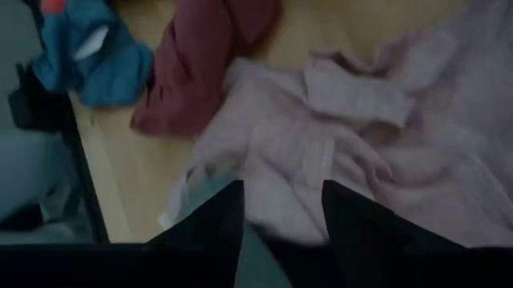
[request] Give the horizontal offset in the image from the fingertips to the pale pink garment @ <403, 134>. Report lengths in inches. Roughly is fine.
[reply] right 4
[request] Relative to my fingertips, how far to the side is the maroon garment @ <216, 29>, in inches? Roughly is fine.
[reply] left 2
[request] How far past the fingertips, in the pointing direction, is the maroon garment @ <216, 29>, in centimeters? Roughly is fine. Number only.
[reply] 16
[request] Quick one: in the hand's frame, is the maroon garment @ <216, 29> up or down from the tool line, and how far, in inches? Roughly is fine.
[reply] up 3
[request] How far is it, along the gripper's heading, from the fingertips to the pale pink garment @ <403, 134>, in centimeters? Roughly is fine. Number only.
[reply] 9
